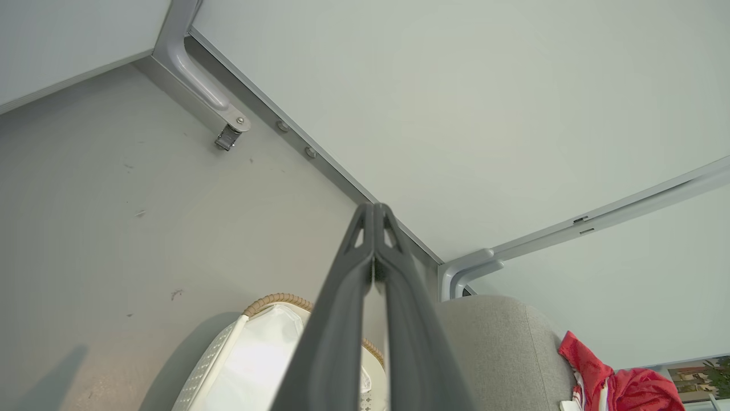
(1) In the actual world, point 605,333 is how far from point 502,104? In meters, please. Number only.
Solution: 1.052
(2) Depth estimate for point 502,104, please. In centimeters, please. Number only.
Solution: 56.1
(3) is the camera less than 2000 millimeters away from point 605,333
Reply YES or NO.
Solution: YES
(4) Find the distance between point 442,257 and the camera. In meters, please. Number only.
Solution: 0.899
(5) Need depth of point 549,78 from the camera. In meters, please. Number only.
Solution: 0.514
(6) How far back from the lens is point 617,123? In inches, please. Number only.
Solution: 21.3
